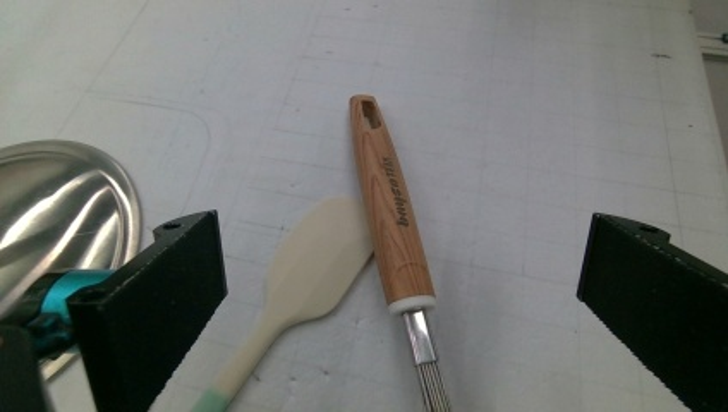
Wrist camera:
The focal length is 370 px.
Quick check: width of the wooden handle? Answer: 0.8 inches
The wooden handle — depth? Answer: 6.5 inches
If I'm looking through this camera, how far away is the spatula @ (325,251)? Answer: 7.2 inches
